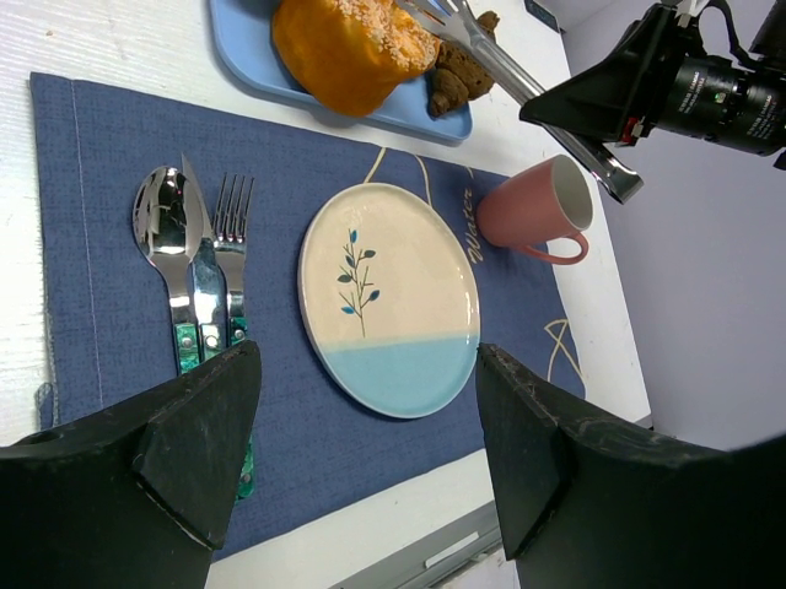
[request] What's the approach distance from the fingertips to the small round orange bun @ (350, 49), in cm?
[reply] It's 28.7 centimeters.
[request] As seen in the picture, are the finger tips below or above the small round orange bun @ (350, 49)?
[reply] In the picture, the finger tips are below the small round orange bun @ (350, 49).
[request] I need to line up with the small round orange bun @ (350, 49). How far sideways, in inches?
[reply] That's 0.8 inches to the left.
